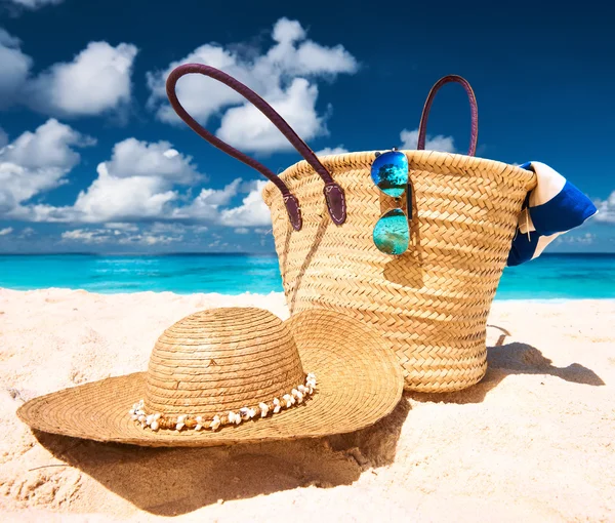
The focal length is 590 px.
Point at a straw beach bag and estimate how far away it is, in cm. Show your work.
Pixel: (410, 280)
Endpoints: (170, 77), (487, 314)
Size in the image = √((487 − 170)² + (314 − 77)²) = 396 px
True size ≈ 56.2 cm
Distance from the camera = focal length × true size ÷ size in the image = 590 × 56.2 ÷ 396 = 83.7 cm
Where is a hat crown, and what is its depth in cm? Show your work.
Pixel: (222, 363)
Endpoints: (147, 379), (296, 347)
Size in the image = √((296 − 147)² + (379 − 347)²) = 152 px
True size ≈ 18.0 cm
Distance from the camera = focal length × true size ÷ size in the image = 590 × 18.0 ÷ 152 = 69.9 cm
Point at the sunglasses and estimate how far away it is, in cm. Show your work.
Pixel: (396, 189)
Endpoints: (392, 150), (394, 254)
Size in the image = √((394 − 392)² + (254 − 150)²) = 104 px
True size ≈ 14.0 cm
Distance from the camera = focal length × true size ÷ size in the image = 590 × 14.0 ÷ 104 = 79.4 cm
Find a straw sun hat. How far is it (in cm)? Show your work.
Pixel: (236, 385)
Endpoints: (17, 412), (396, 360)
Size in the image = √((396 − 17)² + (412 − 360)²) = 383 px
True size ≈ 45.4 cm
Distance from the camera = focal length × true size ÷ size in the image = 590 × 45.4 ÷ 383 = 69.9 cm
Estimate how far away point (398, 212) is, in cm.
78.9
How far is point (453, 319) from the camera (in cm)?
83.8
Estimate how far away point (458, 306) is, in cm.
83.6
